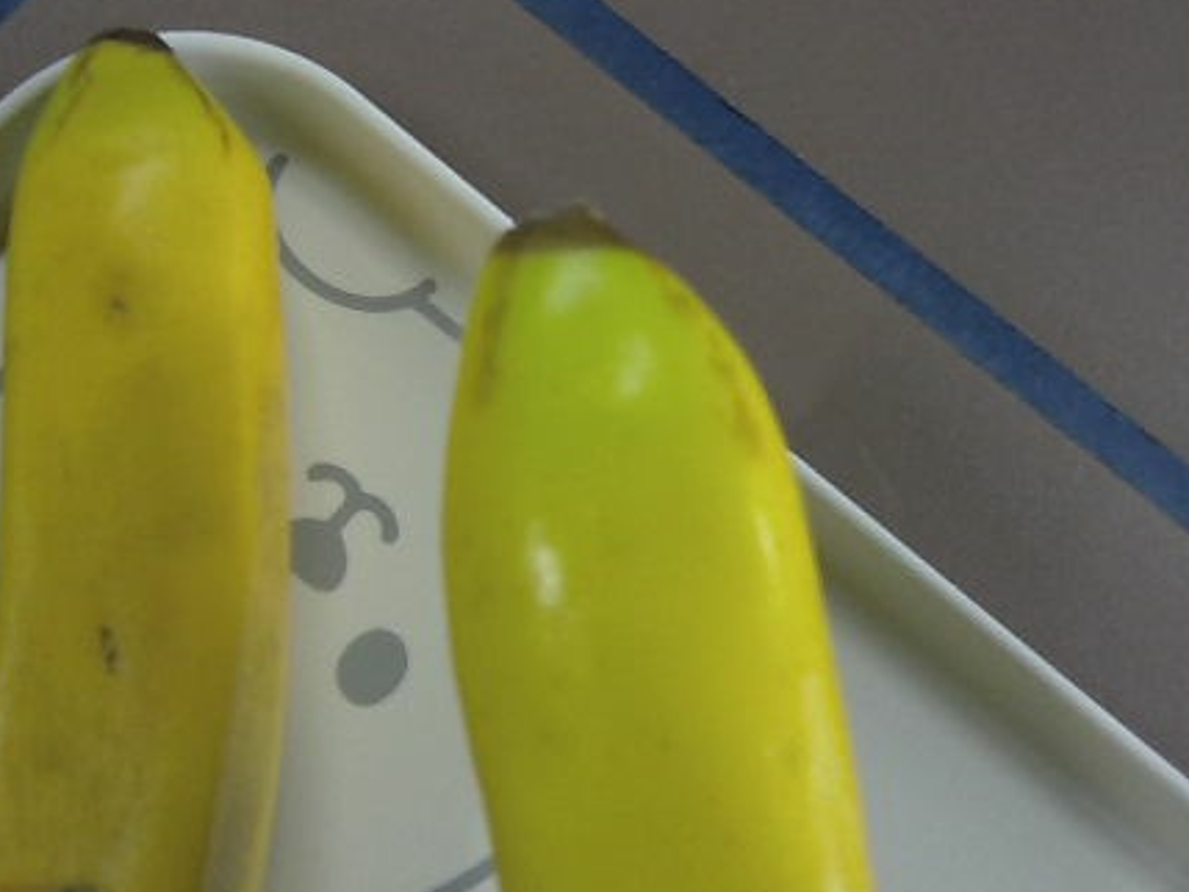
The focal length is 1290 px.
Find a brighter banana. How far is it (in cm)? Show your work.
Pixel: (647, 619)
Edge pixels: (451, 647), (821, 576)
Apparent size = sqrt((821 - 451)^2 + (647 - 576)^2) = 377 px
Actual size: about 3.6 cm
Depth = focal length * actual size / apparent size = 1290 * 3.6 / 377 = 12.3 cm
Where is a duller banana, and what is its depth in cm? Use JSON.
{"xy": [123, 536], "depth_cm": 14.2}
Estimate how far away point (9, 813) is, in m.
0.134
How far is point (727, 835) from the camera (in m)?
0.109
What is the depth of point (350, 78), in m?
0.202
